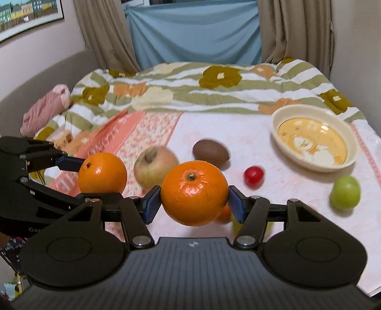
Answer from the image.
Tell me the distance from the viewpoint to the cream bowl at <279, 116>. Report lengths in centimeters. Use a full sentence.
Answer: The camera sees the cream bowl at <279, 116> at a depth of 34.4 centimeters.
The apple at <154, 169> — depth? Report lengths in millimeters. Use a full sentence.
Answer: In this image, the depth of the apple at <154, 169> is roughly 239 millimeters.
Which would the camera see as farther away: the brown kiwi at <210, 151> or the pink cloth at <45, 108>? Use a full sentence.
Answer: Comparing the brown kiwi at <210, 151> with the pink cloth at <45, 108>, the object at greater depth is the pink cloth.
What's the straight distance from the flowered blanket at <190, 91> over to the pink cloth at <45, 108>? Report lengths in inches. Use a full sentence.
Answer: The direct distance between the flowered blanket at <190, 91> and the pink cloth at <45, 108> works out to 35.0 inches.
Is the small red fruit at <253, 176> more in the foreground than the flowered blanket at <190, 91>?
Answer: yep
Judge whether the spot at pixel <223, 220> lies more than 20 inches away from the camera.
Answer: nope
